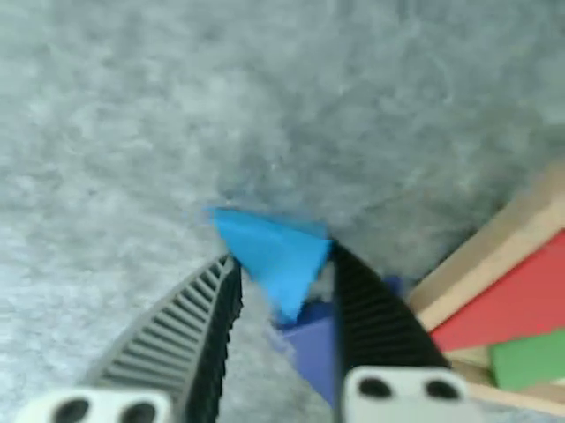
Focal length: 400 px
Say how much deeper the spot at pixel (16, 244) sits than the spot at pixel (317, 19). [inches] 2.2
Is the camera closer to the spot at pixel (190, 196) than to the spot at pixel (287, 73)? Answer yes or no. no
Is the spot at pixel (145, 66) less than 2 inches from the camera? Answer yes or no. no
Give me the range from the camera to the spot at pixel (381, 90). [inches] 2.9
What is the distance between the camera and the spot at pixel (462, 92)? [inches] 2.9
